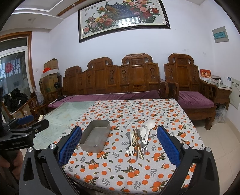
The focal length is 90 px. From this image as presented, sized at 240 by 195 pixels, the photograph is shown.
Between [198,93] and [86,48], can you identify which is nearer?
[198,93]

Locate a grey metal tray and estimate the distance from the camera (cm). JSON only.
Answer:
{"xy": [96, 137], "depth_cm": 48.0}

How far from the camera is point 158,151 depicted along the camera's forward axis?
34.3 centimetres

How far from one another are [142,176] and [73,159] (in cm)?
31.2

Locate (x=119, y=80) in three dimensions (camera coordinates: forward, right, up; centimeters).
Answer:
(158.0, 0.0, 36.6)

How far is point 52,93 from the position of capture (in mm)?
1649

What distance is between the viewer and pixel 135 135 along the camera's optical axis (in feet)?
1.517

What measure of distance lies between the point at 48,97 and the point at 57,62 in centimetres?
97.7

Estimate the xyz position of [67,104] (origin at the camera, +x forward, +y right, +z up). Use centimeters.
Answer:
(104.5, -66.2, -4.5)

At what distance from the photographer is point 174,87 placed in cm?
94.4

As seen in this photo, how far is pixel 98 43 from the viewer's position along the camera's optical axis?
1503 millimetres

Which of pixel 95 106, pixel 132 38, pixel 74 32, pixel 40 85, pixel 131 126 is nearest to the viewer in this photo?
pixel 131 126

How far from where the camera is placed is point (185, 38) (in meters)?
1.053

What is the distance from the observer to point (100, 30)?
137.6 cm

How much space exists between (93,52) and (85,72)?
0.448 metres

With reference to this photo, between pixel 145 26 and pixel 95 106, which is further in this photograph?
pixel 145 26

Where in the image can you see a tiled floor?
(217, 142)

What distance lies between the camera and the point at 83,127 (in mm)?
583

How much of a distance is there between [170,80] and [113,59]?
1.074 meters
